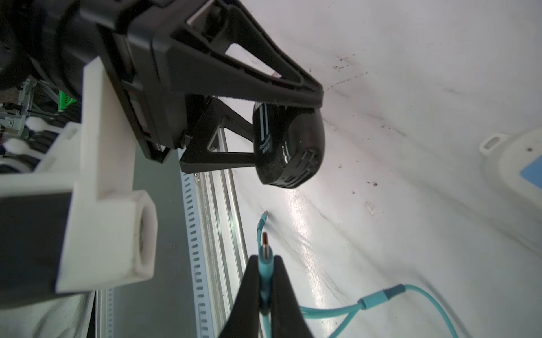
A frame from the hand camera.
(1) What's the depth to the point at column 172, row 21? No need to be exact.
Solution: It's roughly 7 cm from the lens.
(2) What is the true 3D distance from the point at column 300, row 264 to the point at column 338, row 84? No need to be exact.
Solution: Close to 21 cm.
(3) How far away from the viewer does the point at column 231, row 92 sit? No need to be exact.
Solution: Looks like 9 cm.
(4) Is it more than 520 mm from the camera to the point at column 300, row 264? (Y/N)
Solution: N.
